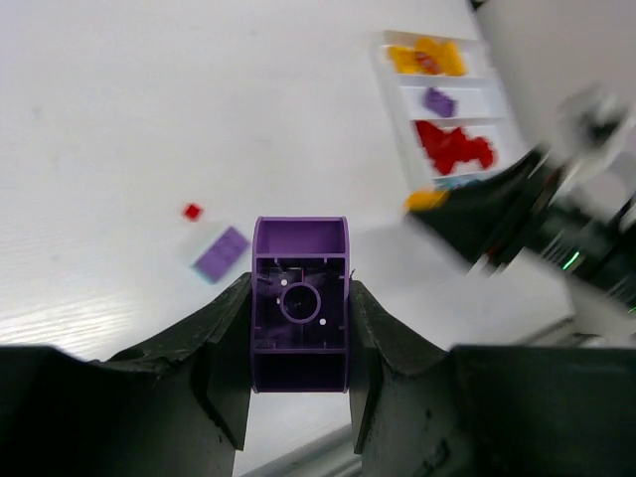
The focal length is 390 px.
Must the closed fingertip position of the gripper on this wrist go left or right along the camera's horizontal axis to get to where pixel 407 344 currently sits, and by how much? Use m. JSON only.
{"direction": "right", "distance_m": 0.025}

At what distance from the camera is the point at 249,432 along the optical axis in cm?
43.5

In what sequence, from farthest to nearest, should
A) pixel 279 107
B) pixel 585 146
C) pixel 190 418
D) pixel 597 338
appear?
1. pixel 597 338
2. pixel 279 107
3. pixel 585 146
4. pixel 190 418

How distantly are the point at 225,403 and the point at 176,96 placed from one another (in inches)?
18.45

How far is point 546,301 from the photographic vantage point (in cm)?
72.1

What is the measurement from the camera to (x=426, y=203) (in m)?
0.38

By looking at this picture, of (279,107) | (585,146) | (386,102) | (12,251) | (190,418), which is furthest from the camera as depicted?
(386,102)

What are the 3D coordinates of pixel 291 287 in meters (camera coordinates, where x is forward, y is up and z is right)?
(0.132, -0.015, -0.009)

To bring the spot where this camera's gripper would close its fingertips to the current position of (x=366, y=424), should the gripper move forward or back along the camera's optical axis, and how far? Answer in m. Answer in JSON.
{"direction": "back", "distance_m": 0.061}

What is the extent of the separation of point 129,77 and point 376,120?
35.8 centimetres

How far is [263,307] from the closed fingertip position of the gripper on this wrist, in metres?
0.02

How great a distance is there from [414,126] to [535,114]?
0.34 m

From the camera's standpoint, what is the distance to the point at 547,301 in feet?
2.37

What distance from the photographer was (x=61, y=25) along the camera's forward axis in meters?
0.44

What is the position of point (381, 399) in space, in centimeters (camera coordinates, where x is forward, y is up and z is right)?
(7.0, -2.8, 1.1)

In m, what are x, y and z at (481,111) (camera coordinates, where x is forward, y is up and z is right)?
(0.757, 0.254, 0.319)

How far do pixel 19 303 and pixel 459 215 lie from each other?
41.7cm

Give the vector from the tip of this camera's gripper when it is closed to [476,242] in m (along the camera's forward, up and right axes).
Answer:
(0.199, 0.016, 0.148)

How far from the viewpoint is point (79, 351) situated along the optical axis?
14.88 inches

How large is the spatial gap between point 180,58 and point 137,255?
0.26 metres

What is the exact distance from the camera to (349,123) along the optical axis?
0.60 metres

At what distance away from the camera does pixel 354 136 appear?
23.50 inches

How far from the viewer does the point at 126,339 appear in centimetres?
39.9

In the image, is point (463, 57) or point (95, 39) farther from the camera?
point (463, 57)

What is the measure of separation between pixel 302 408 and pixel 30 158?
404 mm

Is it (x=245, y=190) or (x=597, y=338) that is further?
(x=597, y=338)

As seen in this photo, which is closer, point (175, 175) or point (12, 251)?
point (12, 251)
